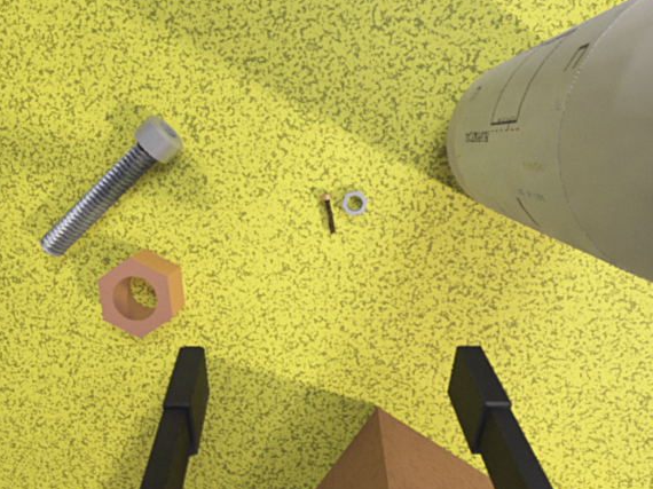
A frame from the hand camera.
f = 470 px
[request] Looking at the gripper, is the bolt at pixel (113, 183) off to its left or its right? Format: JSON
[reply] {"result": "left"}
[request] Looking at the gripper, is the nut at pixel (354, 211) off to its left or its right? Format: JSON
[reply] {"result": "right"}
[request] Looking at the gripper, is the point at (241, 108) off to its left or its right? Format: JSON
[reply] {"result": "left"}
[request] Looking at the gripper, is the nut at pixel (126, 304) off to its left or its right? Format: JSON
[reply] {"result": "left"}
